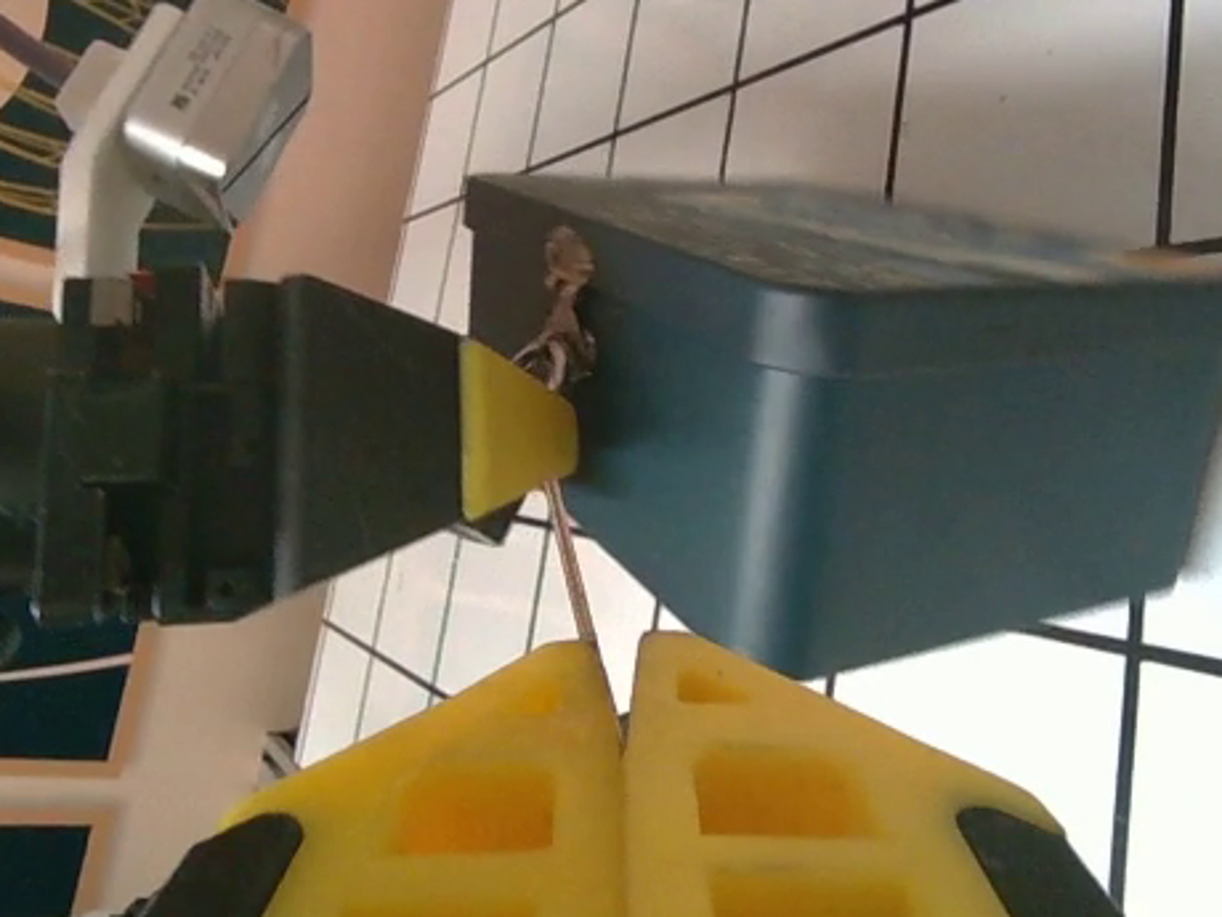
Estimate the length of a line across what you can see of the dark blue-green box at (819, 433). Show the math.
True size ~ 14.4 cm
Opposite edges: (580, 385), (1197, 509)
Apparent size = sqrt((1197 - 580)**2 + (509 - 385)**2) = 629 px
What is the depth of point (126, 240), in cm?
22.6
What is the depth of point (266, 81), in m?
0.23
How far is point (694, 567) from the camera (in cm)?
20.4
